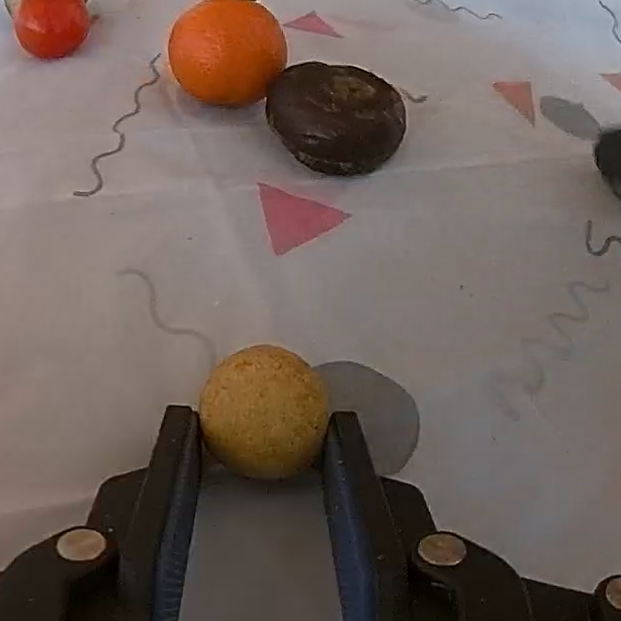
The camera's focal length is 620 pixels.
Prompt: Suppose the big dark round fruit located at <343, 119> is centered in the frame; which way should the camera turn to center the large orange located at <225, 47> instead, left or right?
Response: left

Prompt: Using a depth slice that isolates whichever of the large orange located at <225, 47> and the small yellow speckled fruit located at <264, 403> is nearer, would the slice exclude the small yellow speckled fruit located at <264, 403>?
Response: no

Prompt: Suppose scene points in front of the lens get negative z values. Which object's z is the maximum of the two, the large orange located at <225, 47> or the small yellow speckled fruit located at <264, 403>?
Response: the small yellow speckled fruit

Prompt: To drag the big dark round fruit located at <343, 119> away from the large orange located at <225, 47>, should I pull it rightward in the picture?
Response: yes

